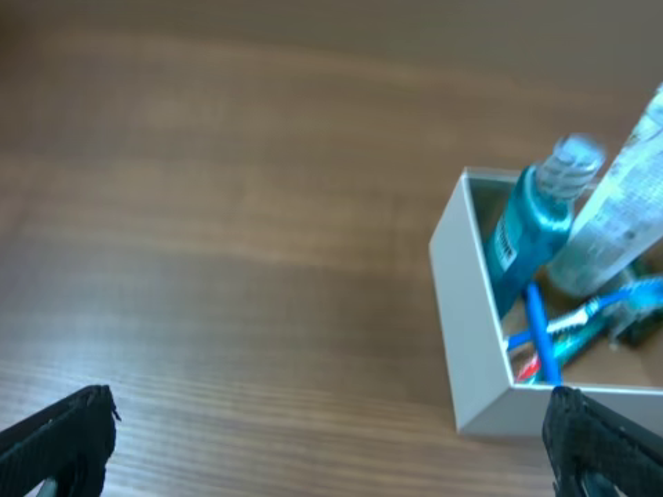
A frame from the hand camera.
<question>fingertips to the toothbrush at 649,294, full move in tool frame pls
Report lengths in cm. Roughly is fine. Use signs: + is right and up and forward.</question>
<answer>(25, -12, 23)</answer>
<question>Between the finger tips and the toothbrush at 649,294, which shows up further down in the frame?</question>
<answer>the finger tips</answer>
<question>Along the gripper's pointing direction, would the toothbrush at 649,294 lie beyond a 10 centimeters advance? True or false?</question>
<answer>true</answer>
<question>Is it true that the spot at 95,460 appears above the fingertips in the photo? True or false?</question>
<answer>false</answer>
